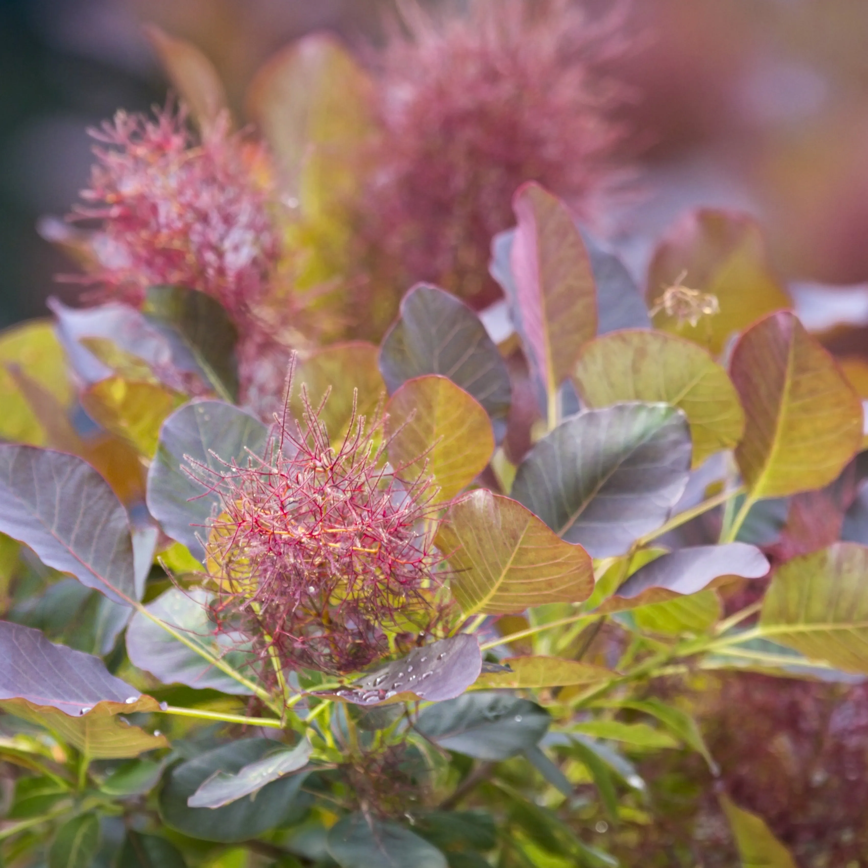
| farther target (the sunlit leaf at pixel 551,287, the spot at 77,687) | The sunlit leaf at pixel 551,287. |
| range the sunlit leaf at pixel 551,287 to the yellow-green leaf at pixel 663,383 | 2.2 inches. |
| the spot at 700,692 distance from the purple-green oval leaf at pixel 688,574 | 6.1 inches. |
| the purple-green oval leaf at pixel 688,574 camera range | 16.7 inches. |
